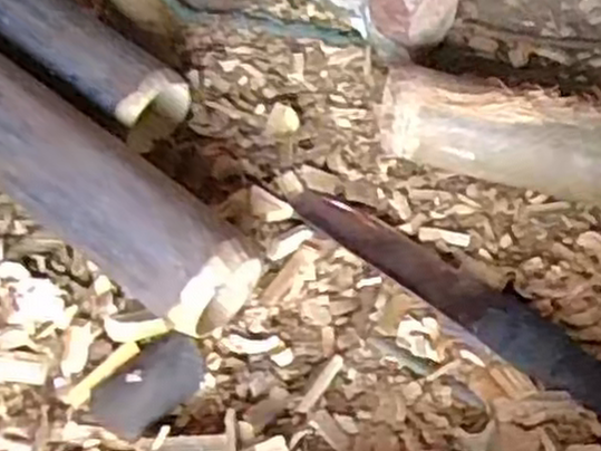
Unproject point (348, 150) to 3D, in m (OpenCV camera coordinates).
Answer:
(0.036, -0.055, 0.624)

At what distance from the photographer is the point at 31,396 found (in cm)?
53.7

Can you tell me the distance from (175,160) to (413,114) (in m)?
0.170

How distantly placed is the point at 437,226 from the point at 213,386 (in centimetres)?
18.1

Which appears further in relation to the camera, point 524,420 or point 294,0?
point 294,0

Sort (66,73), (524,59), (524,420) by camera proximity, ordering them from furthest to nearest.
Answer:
(524,59) → (66,73) → (524,420)

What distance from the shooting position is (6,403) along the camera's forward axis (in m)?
0.536

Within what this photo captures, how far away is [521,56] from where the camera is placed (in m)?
0.666

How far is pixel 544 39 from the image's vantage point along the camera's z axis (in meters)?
0.672

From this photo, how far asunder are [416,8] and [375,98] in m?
0.075

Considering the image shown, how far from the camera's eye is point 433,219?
58.7 centimetres

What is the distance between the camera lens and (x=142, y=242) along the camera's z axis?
0.510 meters

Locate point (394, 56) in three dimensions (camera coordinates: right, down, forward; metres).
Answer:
(0.071, -0.128, 0.638)

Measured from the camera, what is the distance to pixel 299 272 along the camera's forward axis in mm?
570

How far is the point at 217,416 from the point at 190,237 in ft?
0.349

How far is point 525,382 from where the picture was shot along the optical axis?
51.9 centimetres

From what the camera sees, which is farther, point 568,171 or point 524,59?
point 524,59

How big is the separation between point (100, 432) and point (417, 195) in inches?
9.92

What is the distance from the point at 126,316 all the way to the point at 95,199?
78 mm

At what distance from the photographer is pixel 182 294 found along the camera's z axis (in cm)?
50.1

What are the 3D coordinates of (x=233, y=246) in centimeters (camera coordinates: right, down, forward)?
(-3.7, 1.1, 50.7)

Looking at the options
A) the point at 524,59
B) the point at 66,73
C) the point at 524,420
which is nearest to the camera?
the point at 524,420

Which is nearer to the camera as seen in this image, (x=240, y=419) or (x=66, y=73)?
(x=240, y=419)
